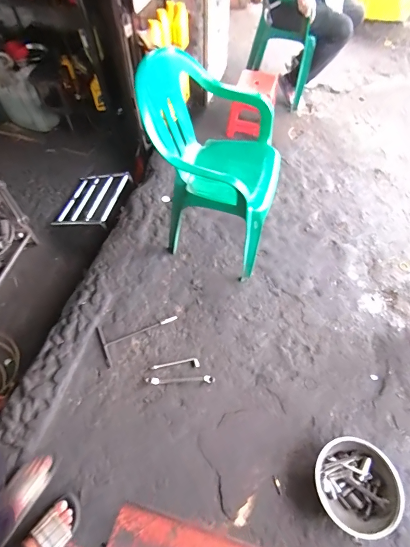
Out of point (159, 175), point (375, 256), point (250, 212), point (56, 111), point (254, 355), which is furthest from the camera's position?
point (56, 111)

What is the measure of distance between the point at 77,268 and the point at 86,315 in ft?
1.539

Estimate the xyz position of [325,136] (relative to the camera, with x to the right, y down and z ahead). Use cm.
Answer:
(78.9, -89.8, 205.7)

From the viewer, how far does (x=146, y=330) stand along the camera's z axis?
134.8cm

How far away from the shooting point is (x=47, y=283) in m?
1.643

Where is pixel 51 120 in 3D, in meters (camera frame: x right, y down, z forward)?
(-1.037, -1.034, 2.120)

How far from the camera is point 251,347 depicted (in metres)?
1.334

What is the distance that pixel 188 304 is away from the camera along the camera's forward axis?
1.437 meters

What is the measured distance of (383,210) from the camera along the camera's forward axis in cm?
174.2

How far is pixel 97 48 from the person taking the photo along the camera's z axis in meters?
1.889

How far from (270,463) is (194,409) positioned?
1.056ft

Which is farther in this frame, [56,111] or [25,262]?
[56,111]

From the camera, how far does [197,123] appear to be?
222.2cm

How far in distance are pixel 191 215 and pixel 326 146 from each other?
1.038m

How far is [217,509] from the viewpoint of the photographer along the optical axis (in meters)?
1.048

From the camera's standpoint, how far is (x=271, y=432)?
45.49 inches

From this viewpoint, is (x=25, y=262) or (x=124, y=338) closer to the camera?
(x=124, y=338)

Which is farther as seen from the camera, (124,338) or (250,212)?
(124,338)

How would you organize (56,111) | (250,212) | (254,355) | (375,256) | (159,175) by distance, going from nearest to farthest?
(250,212)
(254,355)
(375,256)
(159,175)
(56,111)

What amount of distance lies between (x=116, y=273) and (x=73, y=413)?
2.007 feet

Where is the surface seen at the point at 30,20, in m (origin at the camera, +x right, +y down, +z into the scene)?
(-1.170, -1.693, 2.106)

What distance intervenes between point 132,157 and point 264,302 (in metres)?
1.352

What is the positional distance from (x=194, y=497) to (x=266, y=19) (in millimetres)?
2502
